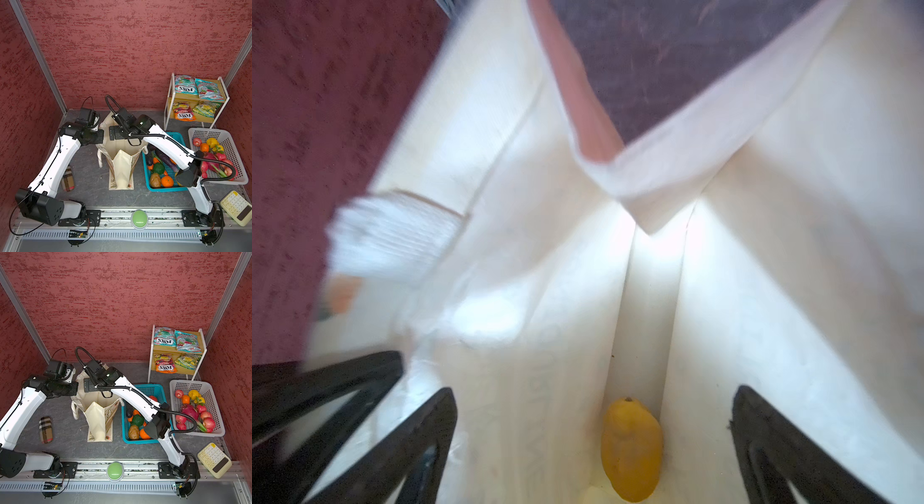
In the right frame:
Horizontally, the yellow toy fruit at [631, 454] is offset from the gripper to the right.
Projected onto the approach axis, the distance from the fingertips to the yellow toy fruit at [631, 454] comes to 9 centimetres.
